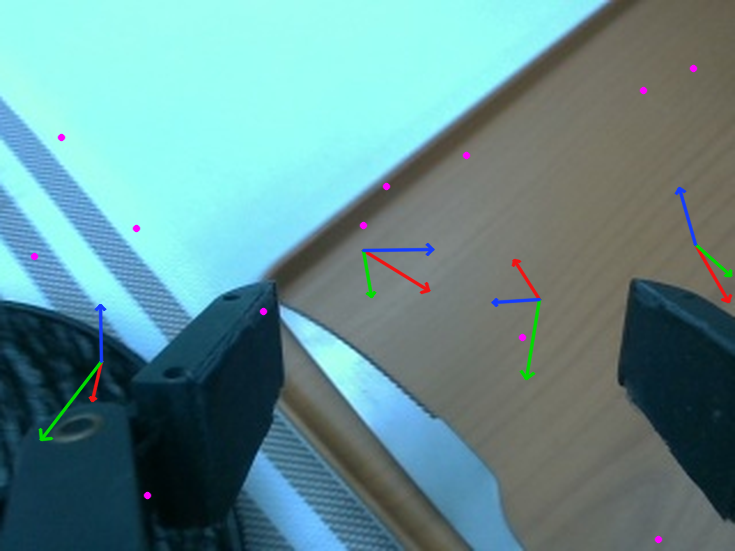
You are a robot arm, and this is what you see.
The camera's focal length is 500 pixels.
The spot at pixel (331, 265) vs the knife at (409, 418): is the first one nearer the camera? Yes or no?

No

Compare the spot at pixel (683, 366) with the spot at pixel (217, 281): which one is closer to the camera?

spot at pixel (683, 366)

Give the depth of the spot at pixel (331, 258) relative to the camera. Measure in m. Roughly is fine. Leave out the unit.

0.19

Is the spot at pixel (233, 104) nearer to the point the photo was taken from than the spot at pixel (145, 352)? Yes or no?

No

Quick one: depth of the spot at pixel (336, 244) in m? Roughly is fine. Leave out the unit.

0.20

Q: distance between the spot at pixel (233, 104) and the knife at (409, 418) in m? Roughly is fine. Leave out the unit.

0.16

